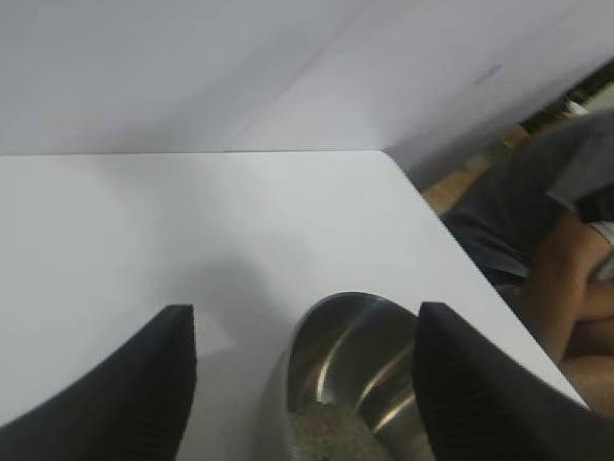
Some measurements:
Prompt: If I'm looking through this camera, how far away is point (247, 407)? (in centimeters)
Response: Somewhere near 43.3 centimeters.

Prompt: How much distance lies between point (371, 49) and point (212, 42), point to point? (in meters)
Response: My estimate is 0.188 meters.

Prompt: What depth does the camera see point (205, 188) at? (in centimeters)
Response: Approximately 59.5 centimeters.

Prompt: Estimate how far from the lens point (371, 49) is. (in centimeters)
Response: Depth: 52.2 centimeters.

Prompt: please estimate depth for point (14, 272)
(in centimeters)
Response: About 38.7 centimeters.

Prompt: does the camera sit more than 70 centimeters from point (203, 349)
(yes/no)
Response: no

